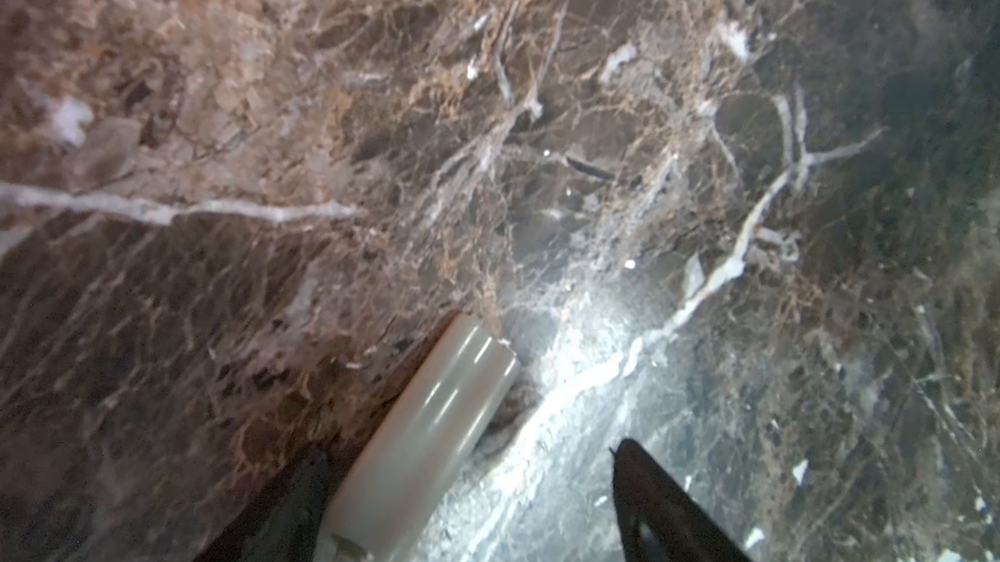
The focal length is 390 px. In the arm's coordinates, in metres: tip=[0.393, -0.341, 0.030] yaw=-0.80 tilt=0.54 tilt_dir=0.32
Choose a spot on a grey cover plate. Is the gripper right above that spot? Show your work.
Grey cover plate: at (433, 426)
Going straight down, the gripper lands at: (457, 451)
Gap right in the picture ≈ -0.006 m
Gap up in the picture ≈ 0.006 m
Picture right, in the arm's axes = (cos(yaw), sin(yaw)) = (cos(-0.80), sin(-0.80)) = (0.697, -0.717)
Picture up, in the arm's axes = (-sin(yaw), cos(yaw)) = (0.717, 0.697)
Move = gap right × picture right + gap up × picture up = -0.006 × (0.697, -0.717) + 0.006 × (0.717, 0.697) = (0.000, 0.008) m
Goal = tip + move = (0.393, -0.341) + (0.000, 0.008) = (0.393, -0.333) m
Length of the move = √(0.000² + 0.008²) = 0.008 m
Lined up (within 0.02 m)? 0.008 < 0.02, so yes
